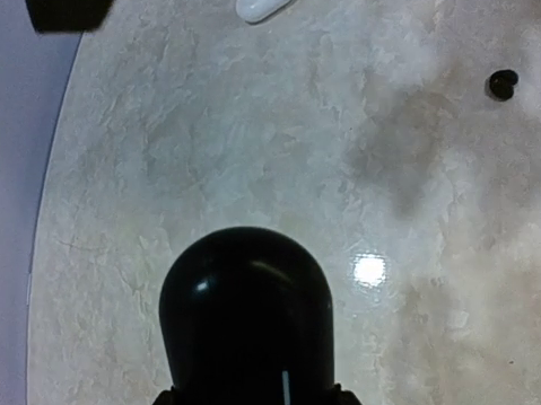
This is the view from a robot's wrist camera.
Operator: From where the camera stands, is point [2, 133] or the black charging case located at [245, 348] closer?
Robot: the black charging case located at [245, 348]
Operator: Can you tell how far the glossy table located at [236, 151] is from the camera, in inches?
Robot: 13.7 inches
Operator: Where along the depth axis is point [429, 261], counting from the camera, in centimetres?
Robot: 26.2 centimetres
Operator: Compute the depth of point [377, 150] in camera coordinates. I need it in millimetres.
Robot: 295 millimetres
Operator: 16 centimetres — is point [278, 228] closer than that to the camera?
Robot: no
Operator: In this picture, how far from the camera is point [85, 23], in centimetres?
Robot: 7.0 centimetres
